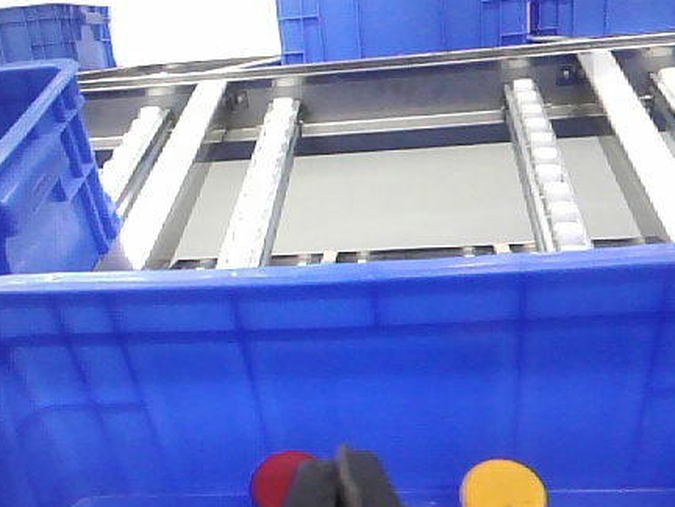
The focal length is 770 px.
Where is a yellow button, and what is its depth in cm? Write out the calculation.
Pixel: (503, 498)
Opposite edges: (461, 499), (546, 499)
Size in the image = 546 - 461 = 85 px
Actual size ≈ 3.8 cm
Distance = focal length × actual size / size in the image = 770 × 3.8 / 85 = 34.4 cm
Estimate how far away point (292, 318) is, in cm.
38.3
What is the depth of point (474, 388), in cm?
40.4
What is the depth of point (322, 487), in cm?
10.1
